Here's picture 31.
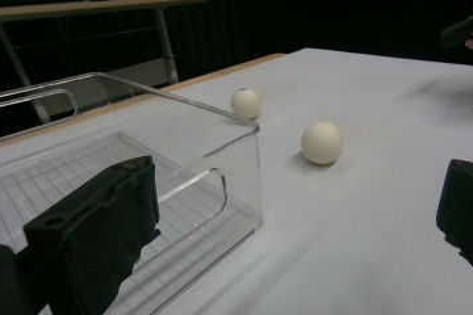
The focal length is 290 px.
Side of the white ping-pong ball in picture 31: right.
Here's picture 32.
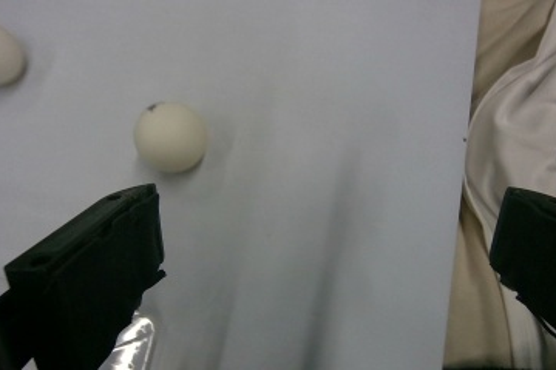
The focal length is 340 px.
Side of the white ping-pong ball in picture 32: left.
